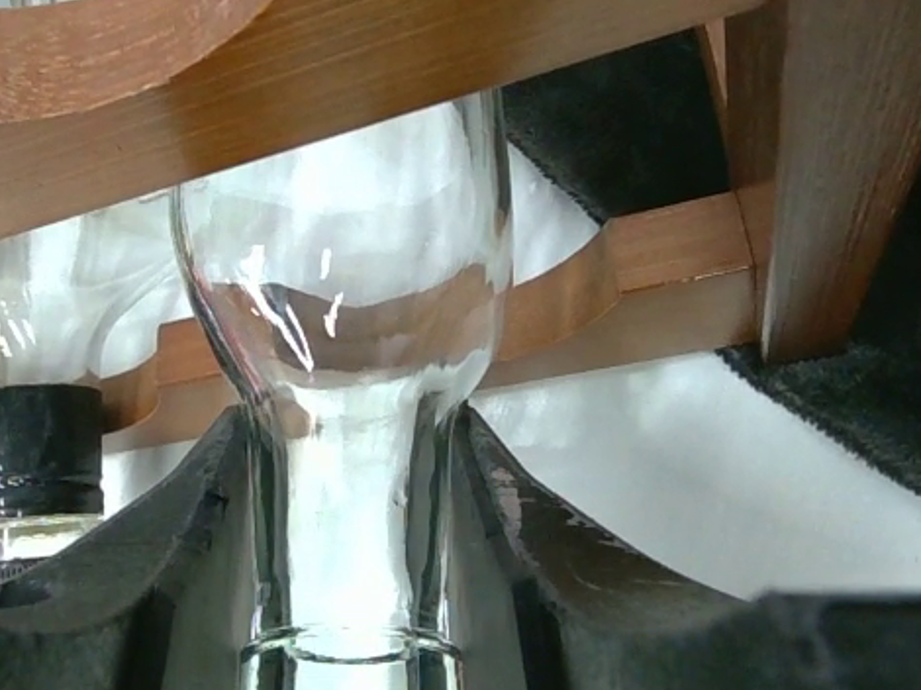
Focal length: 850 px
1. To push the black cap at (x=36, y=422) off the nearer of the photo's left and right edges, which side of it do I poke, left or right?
right
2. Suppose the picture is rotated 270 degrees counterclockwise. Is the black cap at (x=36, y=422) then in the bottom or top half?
top
